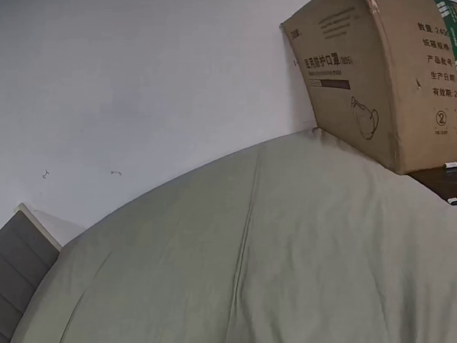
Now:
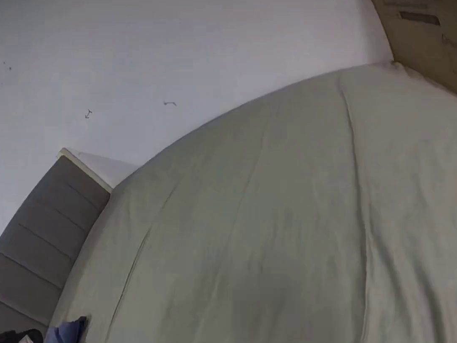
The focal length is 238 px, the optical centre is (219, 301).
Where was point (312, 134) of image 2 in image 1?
[219, 209]
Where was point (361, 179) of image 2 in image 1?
[244, 250]
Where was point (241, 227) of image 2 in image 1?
[148, 295]
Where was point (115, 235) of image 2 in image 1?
[58, 294]
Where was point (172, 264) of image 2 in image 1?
[96, 324]
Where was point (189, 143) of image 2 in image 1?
[128, 212]
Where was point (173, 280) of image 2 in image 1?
[95, 338]
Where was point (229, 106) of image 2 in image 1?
[166, 176]
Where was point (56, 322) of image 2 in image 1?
out of view
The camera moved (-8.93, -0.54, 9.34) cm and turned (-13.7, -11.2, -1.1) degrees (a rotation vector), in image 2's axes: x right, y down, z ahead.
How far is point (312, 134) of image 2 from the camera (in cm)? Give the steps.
Same point in image 1: (219, 209)
Lens distortion: too large to triangulate
Depth by eye ≈ 41.3 cm
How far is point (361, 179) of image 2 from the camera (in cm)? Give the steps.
Same point in image 1: (244, 250)
Lens distortion: too large to triangulate
Depth by eye ≈ 30.0 cm
